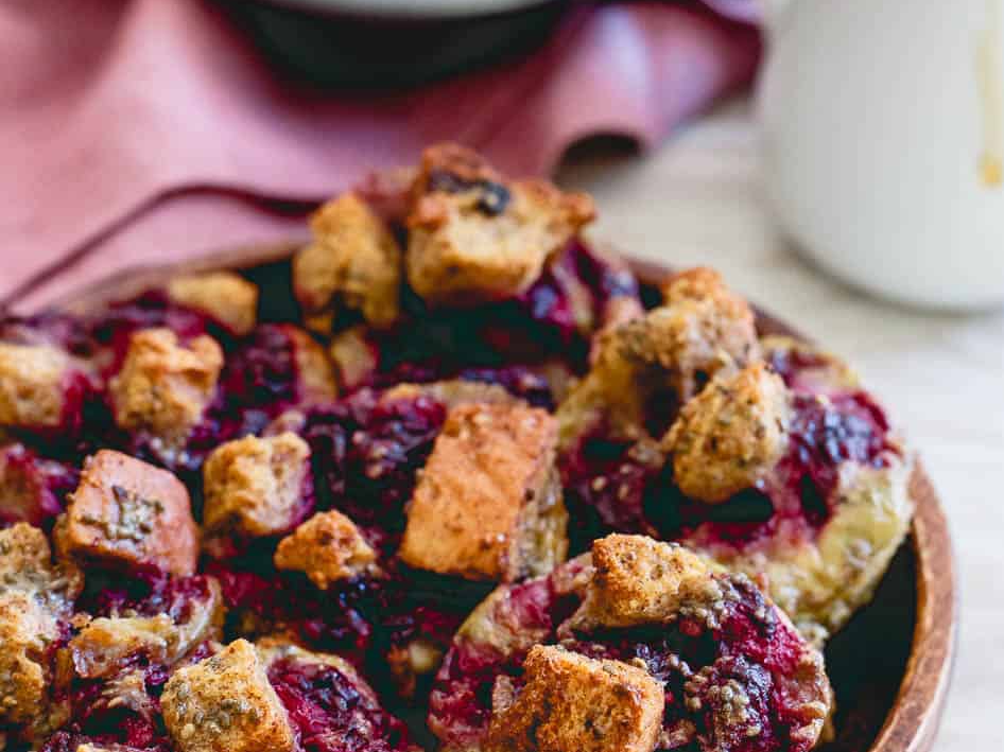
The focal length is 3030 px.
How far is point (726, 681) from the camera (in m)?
0.397
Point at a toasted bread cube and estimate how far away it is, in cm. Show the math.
Position in the image: (484, 228)
Endpoints: (408, 235), (592, 215)
Span in pixels = sqrt((592 - 408)^2 + (235 - 215)^2) = 185 px
True span ≈ 2.9 cm
Distance from the camera = focal length * true span / span in pixels = 3030 * 2.9 / 185 = 47.5 cm
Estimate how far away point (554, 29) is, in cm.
61.8
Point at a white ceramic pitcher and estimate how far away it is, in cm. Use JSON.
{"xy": [944, 14], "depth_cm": 51.7}
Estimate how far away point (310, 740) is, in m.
0.395
